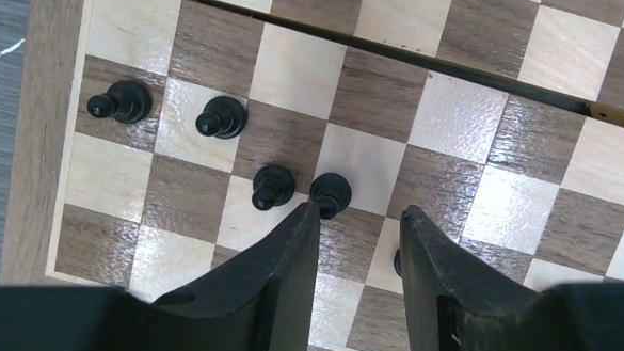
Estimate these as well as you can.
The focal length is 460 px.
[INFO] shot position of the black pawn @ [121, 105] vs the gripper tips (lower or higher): higher
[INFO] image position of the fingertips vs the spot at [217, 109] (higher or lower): lower
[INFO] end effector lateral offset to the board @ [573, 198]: 8.3 cm right
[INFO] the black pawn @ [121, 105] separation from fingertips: 8.9 cm
